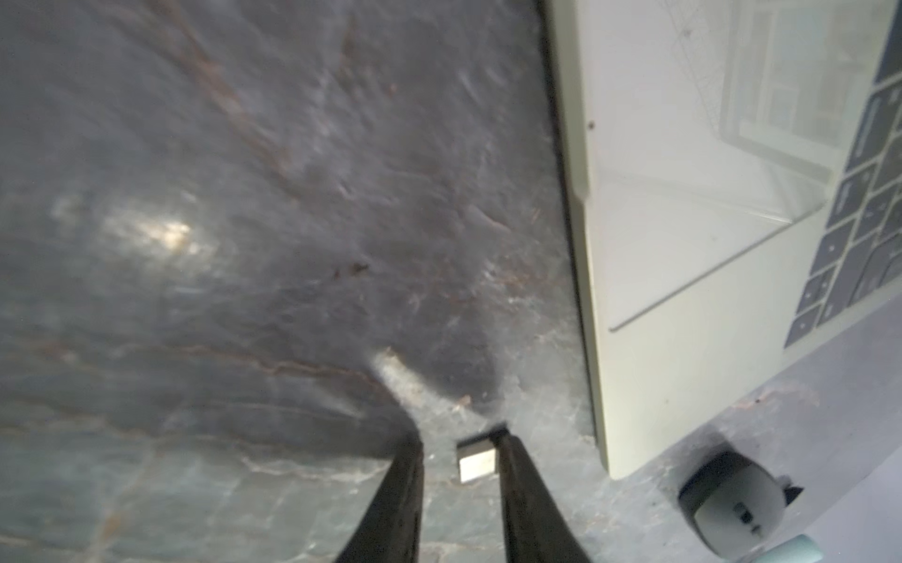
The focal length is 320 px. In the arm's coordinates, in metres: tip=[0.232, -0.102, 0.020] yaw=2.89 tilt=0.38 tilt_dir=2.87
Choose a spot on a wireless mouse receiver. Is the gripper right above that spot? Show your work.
Wireless mouse receiver: at (478, 463)
Where the gripper would land: (446, 435)
Error right in the picture ≈ 0.010 m
Error up in the picture ≈ -0.016 m
Picture right, in the arm's axes = (cos(yaw), sin(yaw)) = (cos(2.89), sin(2.89)) = (-0.969, 0.249)
Picture up, in the arm's axes = (-sin(yaw), cos(yaw)) = (-0.249, -0.969)
Move = error right * picture right + error up * picture up = 0.010 * (-0.969, 0.249) + (-0.016) * (-0.249, -0.969) = (-0.006, 0.018) m
Goal = tip + move = (0.232, -0.102) + (-0.006, 0.018) = (0.226, -0.084) m
Distance to move = sqrt((-0.006)^2 + 0.018^2) = 0.019 m
Lined up (within 0.02 m)? 0.019 < 0.02, so yes
